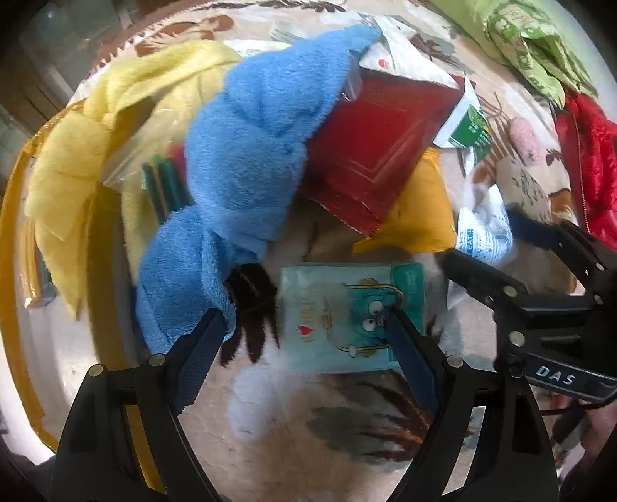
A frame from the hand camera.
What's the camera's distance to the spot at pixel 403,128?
10 cm
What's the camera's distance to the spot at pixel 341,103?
11 cm
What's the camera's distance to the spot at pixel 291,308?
11 cm
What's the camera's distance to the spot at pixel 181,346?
8 cm
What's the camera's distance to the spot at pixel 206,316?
10 cm
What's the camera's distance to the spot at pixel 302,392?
11 cm
